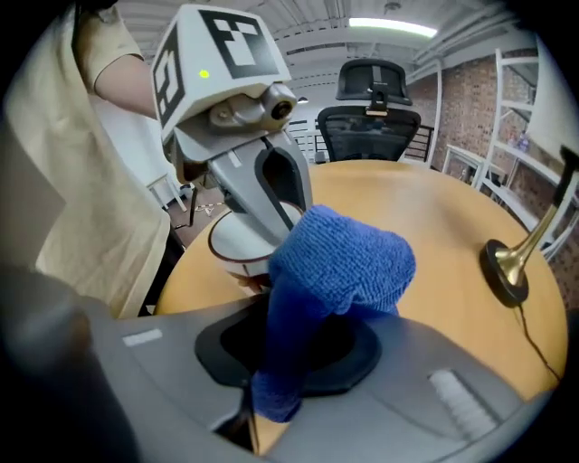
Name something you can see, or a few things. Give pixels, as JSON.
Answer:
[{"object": "blue cloth", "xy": [340, 263]}]

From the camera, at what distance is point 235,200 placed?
92mm

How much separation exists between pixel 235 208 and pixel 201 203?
2549 millimetres

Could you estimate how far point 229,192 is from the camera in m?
0.093

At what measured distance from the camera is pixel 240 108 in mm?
67

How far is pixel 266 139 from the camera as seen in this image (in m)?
0.103

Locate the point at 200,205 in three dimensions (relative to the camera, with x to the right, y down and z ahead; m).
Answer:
(-1.538, -0.375, 2.071)

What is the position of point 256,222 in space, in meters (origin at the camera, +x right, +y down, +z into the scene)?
(-0.026, -0.004, 0.102)

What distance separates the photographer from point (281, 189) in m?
0.142

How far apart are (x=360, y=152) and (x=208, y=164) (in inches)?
33.46

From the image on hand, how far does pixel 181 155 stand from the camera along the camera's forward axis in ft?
0.226

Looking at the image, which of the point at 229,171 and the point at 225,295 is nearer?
the point at 229,171

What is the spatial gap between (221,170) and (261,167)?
0.103 feet

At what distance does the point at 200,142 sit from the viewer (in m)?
0.065

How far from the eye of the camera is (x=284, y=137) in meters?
0.116

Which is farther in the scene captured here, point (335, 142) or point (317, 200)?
point (335, 142)

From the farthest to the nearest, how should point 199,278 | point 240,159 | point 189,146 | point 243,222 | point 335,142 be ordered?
point 335,142 → point 199,278 → point 243,222 → point 240,159 → point 189,146

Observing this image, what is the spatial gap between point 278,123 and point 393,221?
0.242 m
